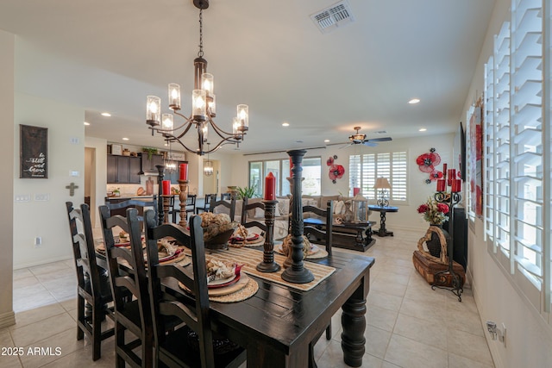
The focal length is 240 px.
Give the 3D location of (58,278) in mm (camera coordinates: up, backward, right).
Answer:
(-1222, -3033, -2804)

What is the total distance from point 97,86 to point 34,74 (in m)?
0.61

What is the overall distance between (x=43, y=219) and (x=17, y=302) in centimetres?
147

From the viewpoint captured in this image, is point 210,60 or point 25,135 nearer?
point 210,60

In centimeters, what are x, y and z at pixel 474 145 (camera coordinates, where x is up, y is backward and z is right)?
(38, -233, 196)

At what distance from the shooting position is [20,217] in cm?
329

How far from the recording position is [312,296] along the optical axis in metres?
1.11

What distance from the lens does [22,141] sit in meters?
3.25

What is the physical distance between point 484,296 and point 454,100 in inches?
110

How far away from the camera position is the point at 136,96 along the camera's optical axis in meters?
3.39

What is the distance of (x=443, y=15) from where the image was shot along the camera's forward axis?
1.78m

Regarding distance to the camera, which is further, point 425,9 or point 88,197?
point 88,197

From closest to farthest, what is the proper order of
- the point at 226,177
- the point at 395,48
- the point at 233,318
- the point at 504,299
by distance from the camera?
1. the point at 233,318
2. the point at 504,299
3. the point at 395,48
4. the point at 226,177

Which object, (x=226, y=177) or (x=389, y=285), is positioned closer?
(x=389, y=285)

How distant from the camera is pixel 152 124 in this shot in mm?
2064

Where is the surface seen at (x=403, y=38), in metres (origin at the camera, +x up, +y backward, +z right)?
(1.27, -2.05, 1.11)

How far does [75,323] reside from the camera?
2121 mm

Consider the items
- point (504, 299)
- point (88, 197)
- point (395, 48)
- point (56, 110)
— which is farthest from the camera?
point (88, 197)

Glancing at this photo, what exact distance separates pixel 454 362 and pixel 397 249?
120 inches

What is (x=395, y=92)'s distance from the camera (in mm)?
3236

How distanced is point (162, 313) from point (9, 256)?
80.0 inches

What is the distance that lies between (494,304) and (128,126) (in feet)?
20.5

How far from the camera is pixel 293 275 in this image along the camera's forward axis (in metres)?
1.25
